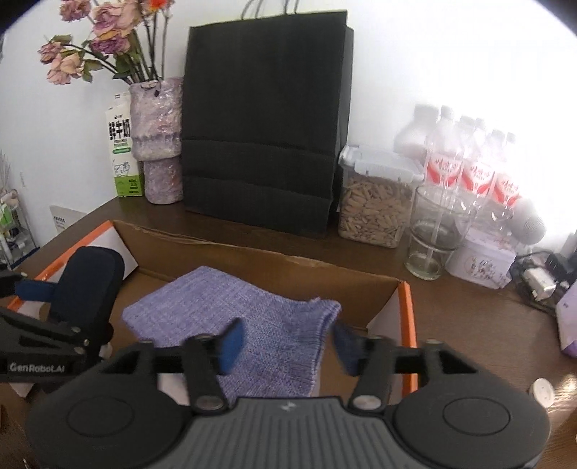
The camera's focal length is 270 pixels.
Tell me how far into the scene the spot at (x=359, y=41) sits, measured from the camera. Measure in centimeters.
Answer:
approx. 30.8 centimeters
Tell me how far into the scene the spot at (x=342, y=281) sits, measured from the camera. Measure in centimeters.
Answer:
approx. 22.9 centimeters
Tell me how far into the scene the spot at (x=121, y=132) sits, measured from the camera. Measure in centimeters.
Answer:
approx. 42.4 centimeters
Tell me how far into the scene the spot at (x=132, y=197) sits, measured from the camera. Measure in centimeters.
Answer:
approx. 50.5 centimeters
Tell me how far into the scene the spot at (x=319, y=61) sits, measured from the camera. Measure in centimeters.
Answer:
approx. 26.4 centimeters
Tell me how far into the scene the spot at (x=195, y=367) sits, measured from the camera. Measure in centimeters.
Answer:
approx. 7.1 centimeters
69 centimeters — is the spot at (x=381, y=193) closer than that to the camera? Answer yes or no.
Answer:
yes
